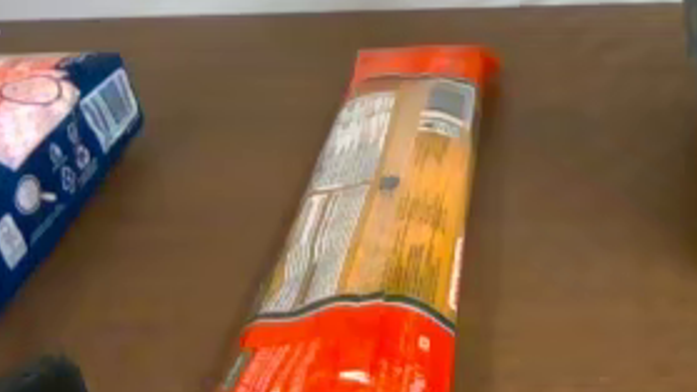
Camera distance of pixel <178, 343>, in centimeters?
Roughly 36.9 cm.

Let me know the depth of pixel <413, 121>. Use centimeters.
Roughly 41.0 cm.

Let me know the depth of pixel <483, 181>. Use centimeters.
Roughly 42.5 cm.

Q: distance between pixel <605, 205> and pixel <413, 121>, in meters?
Roughly 0.106 m.

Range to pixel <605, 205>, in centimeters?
Roughly 39.2 cm.

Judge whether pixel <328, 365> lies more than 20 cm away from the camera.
Yes.

